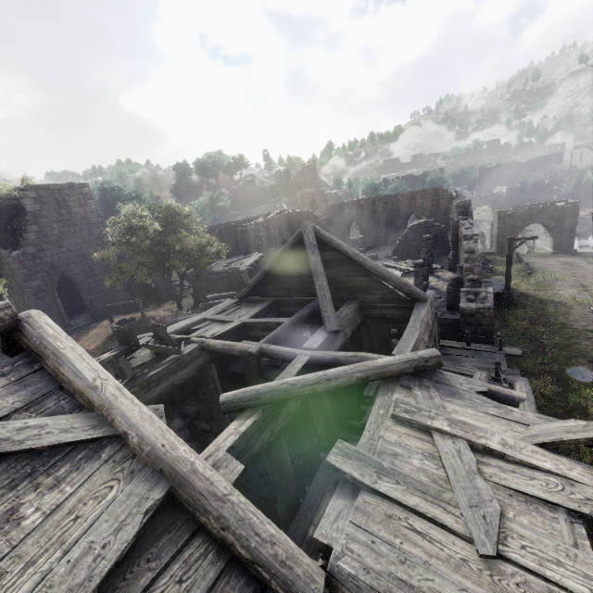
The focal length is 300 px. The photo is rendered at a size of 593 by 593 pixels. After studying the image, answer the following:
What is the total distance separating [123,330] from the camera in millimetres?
10320

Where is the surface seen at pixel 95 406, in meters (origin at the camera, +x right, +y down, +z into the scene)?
(-2.50, 1.37, 3.70)

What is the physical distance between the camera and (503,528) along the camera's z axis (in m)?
3.63

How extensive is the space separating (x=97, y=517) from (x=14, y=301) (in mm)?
25237

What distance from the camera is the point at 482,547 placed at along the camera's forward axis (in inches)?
134

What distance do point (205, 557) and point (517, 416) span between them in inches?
217

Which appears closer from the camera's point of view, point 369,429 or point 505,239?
point 369,429

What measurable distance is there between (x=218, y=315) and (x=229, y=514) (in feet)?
32.6

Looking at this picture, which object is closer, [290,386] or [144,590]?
[144,590]

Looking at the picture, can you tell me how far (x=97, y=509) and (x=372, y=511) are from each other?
10.4ft

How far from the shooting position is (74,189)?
835 inches

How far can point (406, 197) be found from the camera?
40.2 metres

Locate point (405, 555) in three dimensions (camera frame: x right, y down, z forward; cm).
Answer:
(125, 298, 341)

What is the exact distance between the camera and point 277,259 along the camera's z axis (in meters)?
12.8

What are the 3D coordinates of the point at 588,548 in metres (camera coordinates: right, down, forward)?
(3.45, 2.98, 3.50)

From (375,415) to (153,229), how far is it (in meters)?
16.6

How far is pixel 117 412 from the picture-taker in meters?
3.65

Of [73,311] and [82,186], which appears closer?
[82,186]

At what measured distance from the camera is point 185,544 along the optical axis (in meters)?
3.21

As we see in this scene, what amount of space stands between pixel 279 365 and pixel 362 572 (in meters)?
10.5

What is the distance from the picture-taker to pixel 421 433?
199 inches

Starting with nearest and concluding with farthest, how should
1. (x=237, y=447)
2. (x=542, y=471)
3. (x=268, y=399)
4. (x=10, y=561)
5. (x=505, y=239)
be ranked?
(x=10, y=561), (x=542, y=471), (x=237, y=447), (x=268, y=399), (x=505, y=239)

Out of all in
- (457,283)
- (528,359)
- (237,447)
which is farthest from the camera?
(457,283)
